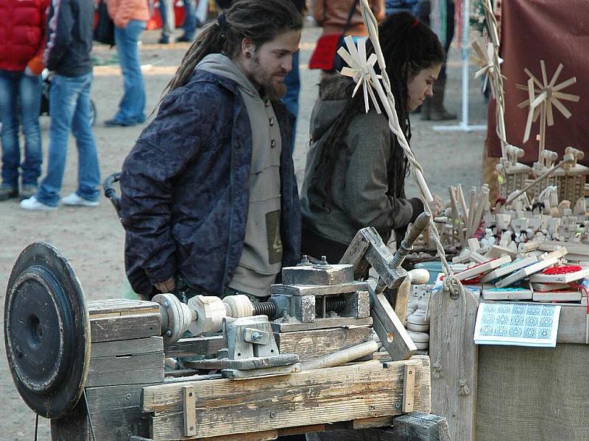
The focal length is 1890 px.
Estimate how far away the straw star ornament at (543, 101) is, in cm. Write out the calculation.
Edges: (560, 63), (523, 143)
Real size ≈ 40.8 cm
Apparent size = sqrt((560 - 523)^2 + (143 - 63)^2) = 88 px
Depth = focal length * real size / apparent size = 1890 * 40.8 / 88 = 876.3 cm
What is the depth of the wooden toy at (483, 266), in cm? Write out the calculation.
Edges: (457, 279), (510, 256)
Real size ≈ 18.3 cm
Apparent size = sqrt((510 - 457)^2 + (279 - 256)^2) = 58 px
Depth = focal length * real size / apparent size = 1890 * 18.3 / 58 = 596.3 cm
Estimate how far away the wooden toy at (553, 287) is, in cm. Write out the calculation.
Edges: (532, 287), (570, 288)
Real size ≈ 11.9 cm
Apparent size = sqrt((570 - 532)^2 + (288 - 287)^2) = 38 px
Depth = focal length * real size / apparent size = 1890 * 11.9 / 38 = 591.9 cm
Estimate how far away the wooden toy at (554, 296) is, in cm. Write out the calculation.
Edges: (532, 296), (582, 296)
Real size ≈ 15.4 cm
Apparent size = 582 - 532 = 50 px
Depth = focal length * real size / apparent size = 1890 * 15.4 / 50 = 582.1 cm
